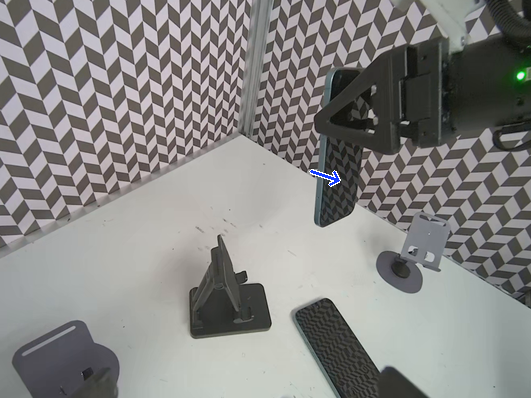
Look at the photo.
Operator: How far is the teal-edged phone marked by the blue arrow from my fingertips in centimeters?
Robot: 23.4
